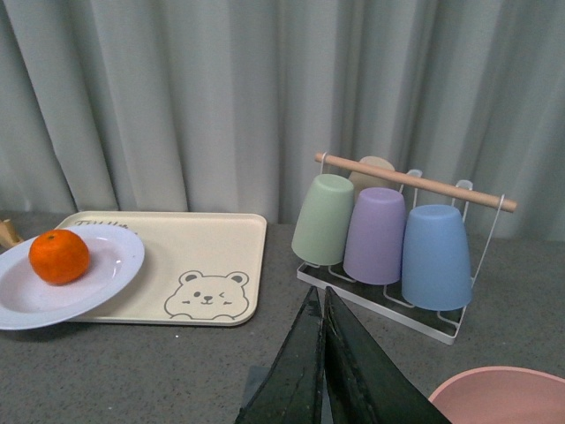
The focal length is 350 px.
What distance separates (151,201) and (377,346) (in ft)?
2.159

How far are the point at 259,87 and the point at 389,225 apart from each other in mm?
306

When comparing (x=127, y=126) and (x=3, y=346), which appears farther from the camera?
(x=127, y=126)

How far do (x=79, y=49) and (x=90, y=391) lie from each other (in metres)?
0.506

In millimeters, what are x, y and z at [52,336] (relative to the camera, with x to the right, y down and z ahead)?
(-289, 151, 436)

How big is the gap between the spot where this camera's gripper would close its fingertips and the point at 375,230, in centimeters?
32.7

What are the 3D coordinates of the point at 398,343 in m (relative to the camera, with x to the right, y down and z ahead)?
(0.142, 0.156, 0.429)

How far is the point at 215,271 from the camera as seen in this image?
542mm

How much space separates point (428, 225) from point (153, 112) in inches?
18.04

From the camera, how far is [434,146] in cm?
61.0

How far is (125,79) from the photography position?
0.544 m

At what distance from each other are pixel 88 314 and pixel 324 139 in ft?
1.441

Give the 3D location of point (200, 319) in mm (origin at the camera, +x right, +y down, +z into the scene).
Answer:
(-106, 134, 455)

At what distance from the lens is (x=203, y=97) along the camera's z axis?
569 mm

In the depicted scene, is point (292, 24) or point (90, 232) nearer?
point (292, 24)

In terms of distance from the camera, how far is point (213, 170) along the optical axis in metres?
0.636

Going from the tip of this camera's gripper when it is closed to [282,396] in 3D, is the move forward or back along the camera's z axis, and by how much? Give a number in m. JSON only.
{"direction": "back", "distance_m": 0.038}

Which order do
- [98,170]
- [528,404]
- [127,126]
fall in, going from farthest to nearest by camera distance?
1. [98,170]
2. [127,126]
3. [528,404]

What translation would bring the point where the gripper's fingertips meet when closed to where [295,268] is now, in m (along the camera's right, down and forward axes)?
(0.012, 0.060, 0.450)

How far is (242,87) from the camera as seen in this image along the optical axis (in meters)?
0.546

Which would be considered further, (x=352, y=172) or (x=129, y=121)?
(x=129, y=121)

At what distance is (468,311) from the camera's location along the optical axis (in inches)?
18.78

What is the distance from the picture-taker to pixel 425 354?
415 millimetres

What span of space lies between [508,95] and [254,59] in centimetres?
41.3

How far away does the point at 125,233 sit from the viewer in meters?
0.580

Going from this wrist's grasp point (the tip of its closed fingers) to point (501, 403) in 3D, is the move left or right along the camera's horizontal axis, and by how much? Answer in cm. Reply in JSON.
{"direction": "right", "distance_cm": 17.0}

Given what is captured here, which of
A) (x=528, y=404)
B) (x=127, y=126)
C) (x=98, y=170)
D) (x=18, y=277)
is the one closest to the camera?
(x=528, y=404)
